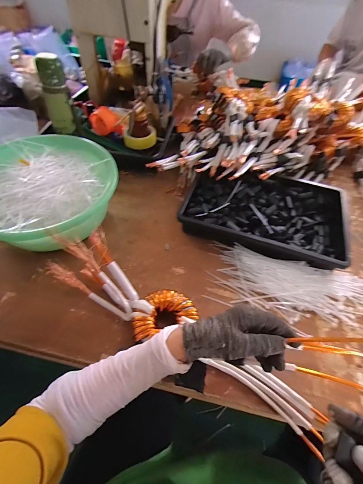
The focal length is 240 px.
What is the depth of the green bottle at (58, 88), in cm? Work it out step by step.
Edge pixels: (46, 52), (65, 134)
True size ≈ 21.4 cm
Size in pixels = √((65 - 46)² + (134 - 52)²) = 84 px
Distance from the camera = focal length · true size / size in pixels = 240 · 21.4 / 84 = 61.1 cm
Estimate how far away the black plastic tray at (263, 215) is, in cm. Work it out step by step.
Edge pixels: (180, 206), (349, 243)
True size ≈ 42.8 cm
Size in pixels = √((349 - 180)² + (243 - 206)²) = 173 px
Distance from the camera = focal length · true size / size in pixels = 240 · 42.8 / 173 = 59.4 cm
